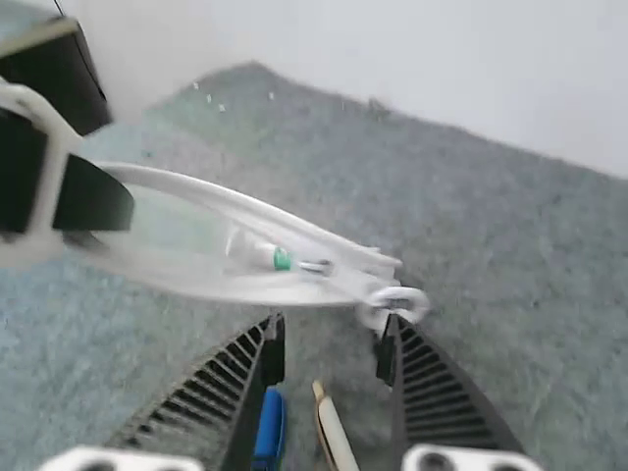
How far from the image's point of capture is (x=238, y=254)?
0.615 feet

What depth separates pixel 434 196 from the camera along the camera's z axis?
39.4cm

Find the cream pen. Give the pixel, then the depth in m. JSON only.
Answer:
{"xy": [333, 430], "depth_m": 0.248}

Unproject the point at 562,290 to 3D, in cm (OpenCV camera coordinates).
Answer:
(16.5, 3.8, 30.8)

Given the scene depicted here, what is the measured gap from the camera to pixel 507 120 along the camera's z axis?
429 millimetres

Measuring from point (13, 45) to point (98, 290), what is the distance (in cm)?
80.3

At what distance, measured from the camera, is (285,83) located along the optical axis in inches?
23.08

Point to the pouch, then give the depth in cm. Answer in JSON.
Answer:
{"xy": [197, 246], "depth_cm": 18.7}

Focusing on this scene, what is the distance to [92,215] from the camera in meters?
0.16

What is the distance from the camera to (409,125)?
0.48 m

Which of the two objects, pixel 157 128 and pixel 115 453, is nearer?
pixel 115 453

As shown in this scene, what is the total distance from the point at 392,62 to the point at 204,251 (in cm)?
37.6

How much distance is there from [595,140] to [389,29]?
227 mm

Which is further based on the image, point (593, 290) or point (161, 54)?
point (161, 54)

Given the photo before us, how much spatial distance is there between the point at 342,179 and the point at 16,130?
32.4 cm

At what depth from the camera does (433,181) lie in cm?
41.1

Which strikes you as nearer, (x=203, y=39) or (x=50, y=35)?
(x=203, y=39)

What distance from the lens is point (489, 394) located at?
0.26 meters

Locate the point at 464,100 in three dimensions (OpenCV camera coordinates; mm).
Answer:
(142, -137, 449)

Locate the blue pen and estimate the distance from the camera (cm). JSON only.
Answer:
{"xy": [267, 427], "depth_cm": 25.4}
